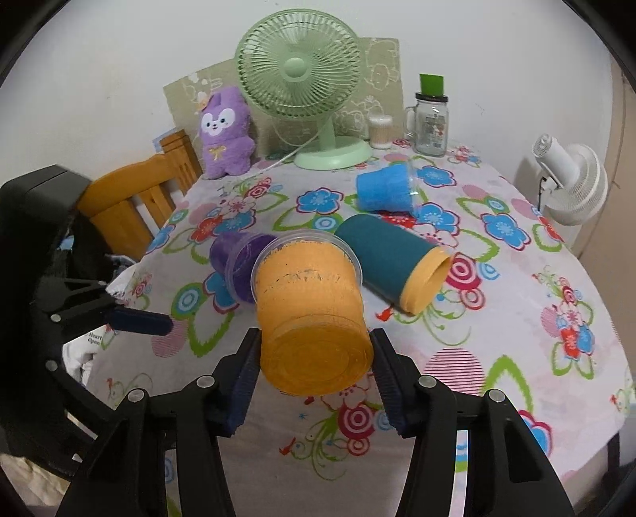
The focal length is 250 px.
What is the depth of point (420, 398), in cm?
7.0
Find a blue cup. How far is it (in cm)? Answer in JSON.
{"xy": [384, 187], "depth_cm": 28.7}
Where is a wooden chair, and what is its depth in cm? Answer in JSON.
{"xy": [131, 199], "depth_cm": 63.1}
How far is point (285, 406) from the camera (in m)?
0.176
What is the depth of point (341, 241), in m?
0.158
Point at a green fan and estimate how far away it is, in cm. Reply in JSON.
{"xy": [306, 80], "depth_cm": 29.6}
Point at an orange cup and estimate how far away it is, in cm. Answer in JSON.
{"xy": [312, 314], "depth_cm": 10.5}
